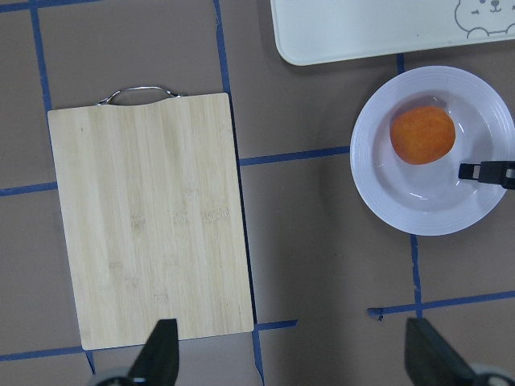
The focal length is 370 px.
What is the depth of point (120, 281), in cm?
51.7
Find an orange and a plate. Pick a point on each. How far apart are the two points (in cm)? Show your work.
Orange: at (422, 134), depth: about 45.7 cm
Plate: at (422, 200), depth: about 51.6 cm
Difference in the image plane: about 8.6 cm
Depth difference = 51.6 - 45.7 = 5.9 cm
Total distance = sqrt(difference in the image plane^2 + depth difference^2) = sqrt(8.6^2 + 5.9^2) = 10.4 cm
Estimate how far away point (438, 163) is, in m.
0.52
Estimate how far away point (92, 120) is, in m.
0.50
